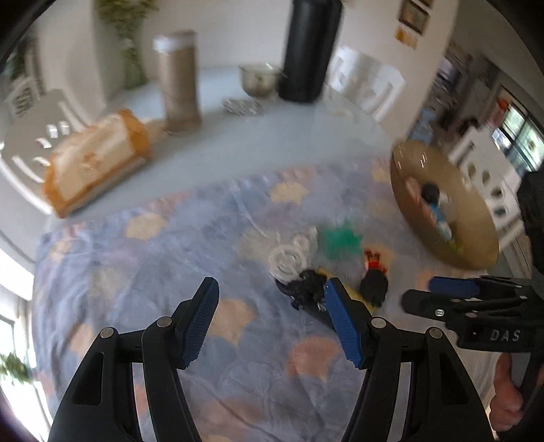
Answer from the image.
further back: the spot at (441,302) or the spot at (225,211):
spot at (225,211)
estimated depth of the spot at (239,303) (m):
0.192
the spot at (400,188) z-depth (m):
0.227
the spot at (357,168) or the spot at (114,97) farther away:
spot at (114,97)
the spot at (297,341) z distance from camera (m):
0.178
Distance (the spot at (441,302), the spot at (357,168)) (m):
0.282
